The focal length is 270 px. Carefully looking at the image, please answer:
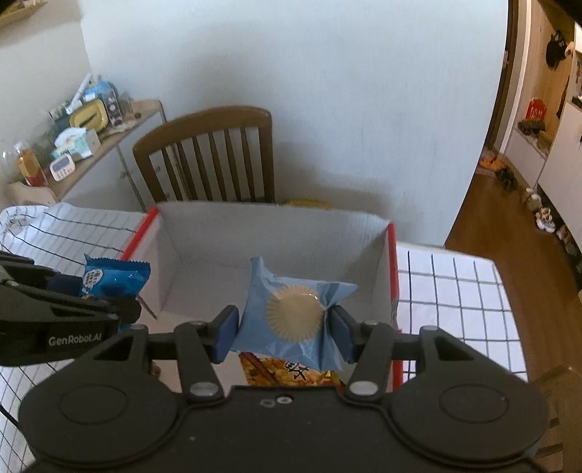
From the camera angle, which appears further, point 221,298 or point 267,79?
point 267,79

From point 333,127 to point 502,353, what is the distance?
2.933 ft

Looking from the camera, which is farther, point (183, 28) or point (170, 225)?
point (183, 28)

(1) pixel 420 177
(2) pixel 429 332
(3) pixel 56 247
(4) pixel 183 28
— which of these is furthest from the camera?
(1) pixel 420 177

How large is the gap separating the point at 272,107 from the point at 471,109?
0.749m

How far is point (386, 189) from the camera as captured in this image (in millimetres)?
1081

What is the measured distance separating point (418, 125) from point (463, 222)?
101.4 centimetres

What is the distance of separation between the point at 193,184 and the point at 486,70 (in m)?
1.142

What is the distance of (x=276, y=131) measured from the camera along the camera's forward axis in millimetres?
970

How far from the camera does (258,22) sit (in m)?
0.655

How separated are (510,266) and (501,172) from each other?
1.068m

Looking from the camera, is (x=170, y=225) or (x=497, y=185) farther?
(x=497, y=185)

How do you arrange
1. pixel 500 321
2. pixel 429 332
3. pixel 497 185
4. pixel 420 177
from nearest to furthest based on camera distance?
pixel 429 332, pixel 500 321, pixel 420 177, pixel 497 185

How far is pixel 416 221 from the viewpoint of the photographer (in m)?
1.174

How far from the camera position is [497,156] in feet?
6.374

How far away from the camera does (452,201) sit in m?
1.045

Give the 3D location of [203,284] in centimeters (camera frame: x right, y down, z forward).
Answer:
(-11.3, 5.0, 35.8)

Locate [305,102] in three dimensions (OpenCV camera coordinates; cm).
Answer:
(6.7, -51.5, 86.4)

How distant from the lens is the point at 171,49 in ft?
2.427

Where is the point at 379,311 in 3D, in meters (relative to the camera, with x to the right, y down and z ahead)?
(0.096, 0.065, 0.259)

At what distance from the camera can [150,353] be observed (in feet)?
0.263

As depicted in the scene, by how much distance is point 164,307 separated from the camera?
0.336 meters

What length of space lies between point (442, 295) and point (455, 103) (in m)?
0.807
